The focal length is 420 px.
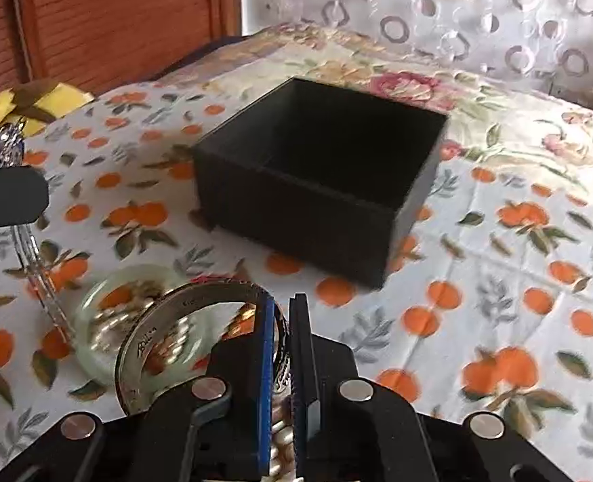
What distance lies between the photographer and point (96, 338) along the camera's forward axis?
0.649 ft

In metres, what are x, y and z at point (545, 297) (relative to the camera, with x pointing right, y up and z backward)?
(0.153, -0.037, -0.222)

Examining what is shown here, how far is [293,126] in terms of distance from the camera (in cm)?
32.5

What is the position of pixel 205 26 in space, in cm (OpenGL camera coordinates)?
(-29.9, 70.5, -123.0)

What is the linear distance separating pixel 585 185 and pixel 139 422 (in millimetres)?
990

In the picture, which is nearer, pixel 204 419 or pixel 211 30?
pixel 204 419

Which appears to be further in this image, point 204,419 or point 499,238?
point 499,238

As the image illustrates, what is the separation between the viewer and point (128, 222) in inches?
10.63

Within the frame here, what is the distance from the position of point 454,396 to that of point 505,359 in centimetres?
3.8

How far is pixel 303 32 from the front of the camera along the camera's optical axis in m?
1.32

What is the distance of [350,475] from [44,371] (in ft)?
0.59

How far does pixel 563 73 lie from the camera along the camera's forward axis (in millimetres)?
1593

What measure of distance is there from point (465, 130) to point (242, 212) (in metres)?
0.85

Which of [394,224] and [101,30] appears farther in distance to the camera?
[101,30]

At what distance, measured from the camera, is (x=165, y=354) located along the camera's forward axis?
0.596ft

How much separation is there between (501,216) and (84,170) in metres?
0.33

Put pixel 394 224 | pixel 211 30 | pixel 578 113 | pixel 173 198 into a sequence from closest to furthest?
pixel 394 224
pixel 173 198
pixel 578 113
pixel 211 30

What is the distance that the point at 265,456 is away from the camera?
2.88 inches

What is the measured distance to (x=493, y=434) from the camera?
2.67 inches

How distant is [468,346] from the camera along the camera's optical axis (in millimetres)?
202

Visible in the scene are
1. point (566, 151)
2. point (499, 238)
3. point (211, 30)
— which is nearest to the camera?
point (499, 238)

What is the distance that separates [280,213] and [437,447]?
167mm

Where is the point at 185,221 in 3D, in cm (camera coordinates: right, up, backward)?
(-7.4, 1.2, -27.1)
